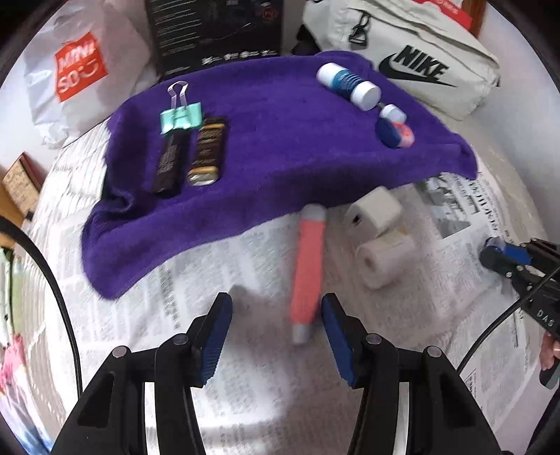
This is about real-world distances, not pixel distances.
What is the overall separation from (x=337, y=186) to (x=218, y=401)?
6.06 inches

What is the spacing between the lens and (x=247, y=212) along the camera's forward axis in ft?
0.41

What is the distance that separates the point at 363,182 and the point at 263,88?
0.18 m

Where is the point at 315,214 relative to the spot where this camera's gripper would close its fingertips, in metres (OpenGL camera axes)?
(0.025, 0.054, -0.007)

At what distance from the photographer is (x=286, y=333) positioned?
11.7 cm

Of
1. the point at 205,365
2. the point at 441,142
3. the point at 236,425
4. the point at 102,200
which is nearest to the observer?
the point at 205,365

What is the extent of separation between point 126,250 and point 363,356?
0.13 m

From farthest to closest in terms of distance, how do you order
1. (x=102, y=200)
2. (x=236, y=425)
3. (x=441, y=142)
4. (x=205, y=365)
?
(x=441, y=142)
(x=102, y=200)
(x=236, y=425)
(x=205, y=365)

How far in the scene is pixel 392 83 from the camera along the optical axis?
194mm

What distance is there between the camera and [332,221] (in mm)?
148

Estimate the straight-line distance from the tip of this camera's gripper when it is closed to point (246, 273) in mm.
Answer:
24

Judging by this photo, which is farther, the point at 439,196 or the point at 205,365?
the point at 439,196

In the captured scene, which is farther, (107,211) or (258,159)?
(258,159)

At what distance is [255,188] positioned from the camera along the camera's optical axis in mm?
115

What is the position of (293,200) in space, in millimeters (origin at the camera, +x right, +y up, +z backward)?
(11, 27, -131)

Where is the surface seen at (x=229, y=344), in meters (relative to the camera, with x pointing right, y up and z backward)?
(-0.028, -0.059, -0.114)

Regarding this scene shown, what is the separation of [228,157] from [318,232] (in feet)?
0.32

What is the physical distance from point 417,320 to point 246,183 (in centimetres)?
14.2

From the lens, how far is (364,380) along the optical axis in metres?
0.06

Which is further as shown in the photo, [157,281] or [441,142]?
[441,142]

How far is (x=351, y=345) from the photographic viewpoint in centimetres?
7.3

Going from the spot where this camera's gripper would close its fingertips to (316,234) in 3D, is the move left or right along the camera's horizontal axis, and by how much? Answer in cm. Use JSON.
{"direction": "right", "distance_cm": 2.5}

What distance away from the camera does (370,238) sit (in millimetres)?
130

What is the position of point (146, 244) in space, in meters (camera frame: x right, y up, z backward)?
(-0.078, -0.001, -0.113)

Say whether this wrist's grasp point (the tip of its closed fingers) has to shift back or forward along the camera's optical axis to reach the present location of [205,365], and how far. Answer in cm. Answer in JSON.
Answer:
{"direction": "back", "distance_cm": 6.1}

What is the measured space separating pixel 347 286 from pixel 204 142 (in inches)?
6.15

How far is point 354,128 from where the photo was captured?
185 mm
